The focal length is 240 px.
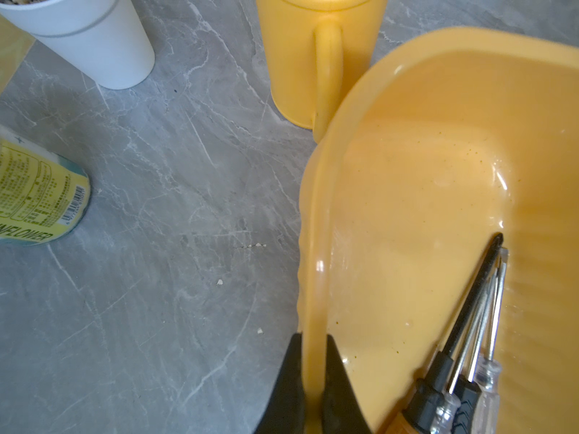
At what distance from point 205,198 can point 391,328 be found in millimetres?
176

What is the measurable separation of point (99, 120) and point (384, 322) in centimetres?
29.9

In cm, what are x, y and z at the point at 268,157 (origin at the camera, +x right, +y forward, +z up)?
(-1.9, 22.7, 5.3)

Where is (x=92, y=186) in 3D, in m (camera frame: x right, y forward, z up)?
(-0.175, 0.229, 0.026)

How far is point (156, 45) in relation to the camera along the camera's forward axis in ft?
0.869

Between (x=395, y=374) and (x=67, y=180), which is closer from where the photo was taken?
(x=395, y=374)

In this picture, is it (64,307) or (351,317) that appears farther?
(64,307)

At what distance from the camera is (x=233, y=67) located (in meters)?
0.254

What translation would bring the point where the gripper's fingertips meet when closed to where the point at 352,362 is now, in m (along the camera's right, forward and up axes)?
(0.031, 0.051, -0.035)

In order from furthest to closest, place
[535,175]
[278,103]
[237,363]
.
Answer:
[278,103] > [237,363] > [535,175]

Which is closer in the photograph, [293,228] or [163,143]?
[293,228]

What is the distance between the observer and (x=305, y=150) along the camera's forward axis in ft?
0.744

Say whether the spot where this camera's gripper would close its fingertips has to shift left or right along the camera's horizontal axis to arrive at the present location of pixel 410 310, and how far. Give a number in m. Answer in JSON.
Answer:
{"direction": "right", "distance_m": 0.070}

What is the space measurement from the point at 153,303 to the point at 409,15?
0.374m

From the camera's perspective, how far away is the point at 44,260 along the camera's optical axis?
215 millimetres

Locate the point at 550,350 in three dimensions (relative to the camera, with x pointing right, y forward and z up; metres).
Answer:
(0.153, 0.132, -0.074)

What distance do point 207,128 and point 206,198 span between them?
67 mm

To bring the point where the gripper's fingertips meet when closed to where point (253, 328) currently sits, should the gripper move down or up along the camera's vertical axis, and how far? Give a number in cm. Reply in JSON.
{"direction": "down", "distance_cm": 3.3}

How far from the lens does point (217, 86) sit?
0.249 meters

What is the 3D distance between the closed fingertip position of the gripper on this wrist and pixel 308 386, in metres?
0.028

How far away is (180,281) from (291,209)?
0.106 metres

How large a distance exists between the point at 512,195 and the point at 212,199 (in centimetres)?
22.5

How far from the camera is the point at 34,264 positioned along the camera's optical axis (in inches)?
8.46

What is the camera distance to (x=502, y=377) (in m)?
0.149

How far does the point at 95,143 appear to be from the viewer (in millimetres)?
240

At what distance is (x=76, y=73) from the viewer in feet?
0.852

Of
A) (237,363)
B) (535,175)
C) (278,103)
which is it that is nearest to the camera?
(535,175)
